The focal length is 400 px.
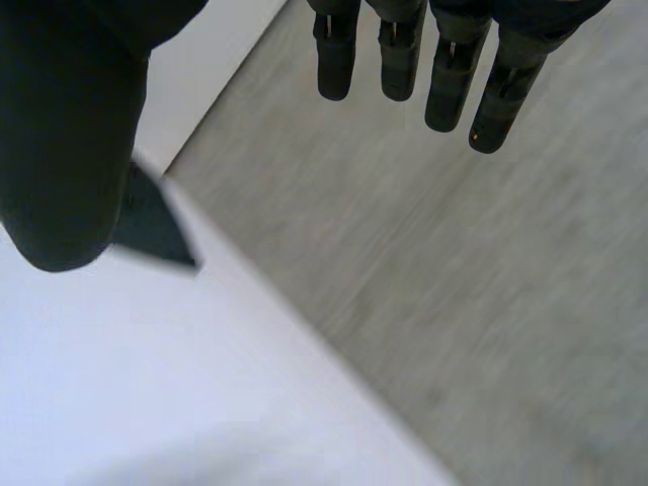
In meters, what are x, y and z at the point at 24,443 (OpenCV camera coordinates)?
(-0.167, 0.116, 0.224)

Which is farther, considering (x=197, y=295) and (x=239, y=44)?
(x=239, y=44)

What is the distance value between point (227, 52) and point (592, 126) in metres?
0.748

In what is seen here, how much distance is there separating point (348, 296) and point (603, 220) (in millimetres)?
404

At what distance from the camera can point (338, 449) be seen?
1.443 feet

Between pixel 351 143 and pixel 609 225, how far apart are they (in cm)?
44.1

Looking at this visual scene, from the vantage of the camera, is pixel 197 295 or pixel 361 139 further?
pixel 361 139

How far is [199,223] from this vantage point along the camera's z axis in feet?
2.731

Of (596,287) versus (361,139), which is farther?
(361,139)

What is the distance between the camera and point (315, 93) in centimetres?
83.9

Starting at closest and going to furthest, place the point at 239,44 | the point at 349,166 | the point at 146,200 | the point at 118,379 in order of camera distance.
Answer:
1. the point at 118,379
2. the point at 146,200
3. the point at 349,166
4. the point at 239,44

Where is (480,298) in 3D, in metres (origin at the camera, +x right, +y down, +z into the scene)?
(0.247, 0.090, 0.614)

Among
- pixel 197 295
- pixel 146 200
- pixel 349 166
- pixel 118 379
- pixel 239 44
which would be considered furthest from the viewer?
pixel 239 44

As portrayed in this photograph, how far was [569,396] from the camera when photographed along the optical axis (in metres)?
0.537

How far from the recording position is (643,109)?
1.870 feet

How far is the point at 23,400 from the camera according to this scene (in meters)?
0.245

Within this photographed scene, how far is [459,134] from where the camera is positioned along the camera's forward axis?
68.3 cm

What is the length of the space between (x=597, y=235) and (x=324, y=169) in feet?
1.533

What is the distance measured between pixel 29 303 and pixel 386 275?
50.7 centimetres

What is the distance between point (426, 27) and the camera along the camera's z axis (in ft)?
2.468

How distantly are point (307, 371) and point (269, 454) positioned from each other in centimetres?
21.0

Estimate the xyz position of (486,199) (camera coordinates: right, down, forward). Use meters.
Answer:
(0.267, -0.064, 0.640)

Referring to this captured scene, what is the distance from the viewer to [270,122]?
2.878 ft
